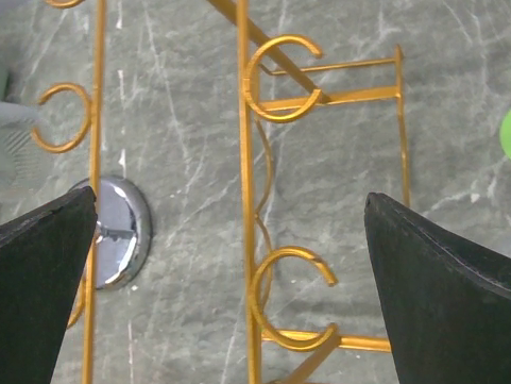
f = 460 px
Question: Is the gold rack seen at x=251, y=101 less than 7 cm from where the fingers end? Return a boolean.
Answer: true

